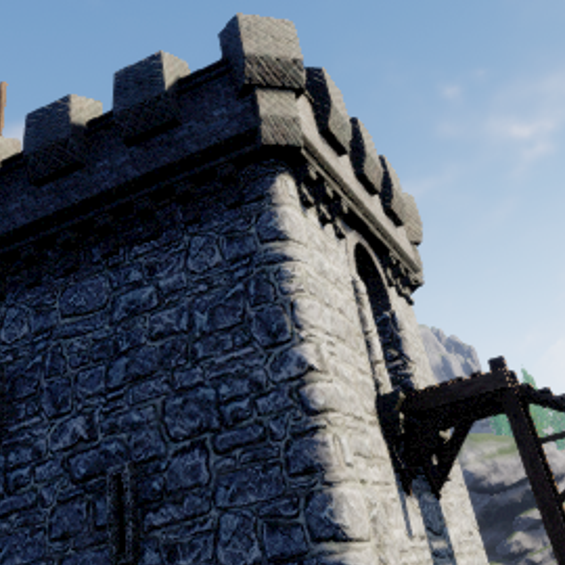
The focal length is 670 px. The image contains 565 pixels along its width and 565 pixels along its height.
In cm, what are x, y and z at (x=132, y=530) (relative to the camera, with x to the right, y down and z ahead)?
(-248, 396, 1230)

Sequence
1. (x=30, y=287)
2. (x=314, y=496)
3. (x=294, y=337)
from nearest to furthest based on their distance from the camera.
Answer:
(x=314, y=496), (x=294, y=337), (x=30, y=287)

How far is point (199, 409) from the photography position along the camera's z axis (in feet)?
41.0

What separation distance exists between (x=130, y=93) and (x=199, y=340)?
5.57 meters

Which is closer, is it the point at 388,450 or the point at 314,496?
the point at 314,496

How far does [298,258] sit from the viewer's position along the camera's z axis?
1270cm

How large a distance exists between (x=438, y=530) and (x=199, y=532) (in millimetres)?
5803

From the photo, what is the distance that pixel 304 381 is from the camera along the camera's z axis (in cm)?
1181

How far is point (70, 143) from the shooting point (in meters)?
14.6

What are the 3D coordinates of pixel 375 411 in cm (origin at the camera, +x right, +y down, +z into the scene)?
(181, 238, 1386)

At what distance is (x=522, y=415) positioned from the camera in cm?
1440

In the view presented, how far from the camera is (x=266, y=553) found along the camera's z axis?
1133cm

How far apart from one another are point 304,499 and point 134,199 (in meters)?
6.66

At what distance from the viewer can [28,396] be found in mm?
14226

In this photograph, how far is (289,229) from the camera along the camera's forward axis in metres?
12.9

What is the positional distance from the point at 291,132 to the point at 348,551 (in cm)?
722

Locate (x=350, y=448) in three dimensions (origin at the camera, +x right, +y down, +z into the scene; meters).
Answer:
(1.11, 2.61, 11.80)

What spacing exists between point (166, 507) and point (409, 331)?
943 centimetres

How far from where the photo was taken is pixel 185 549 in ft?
39.1

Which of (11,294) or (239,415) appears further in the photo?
(11,294)

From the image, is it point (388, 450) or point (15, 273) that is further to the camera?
point (15, 273)

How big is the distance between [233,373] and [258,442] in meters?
1.24

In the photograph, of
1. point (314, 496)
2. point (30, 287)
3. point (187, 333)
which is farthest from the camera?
point (30, 287)
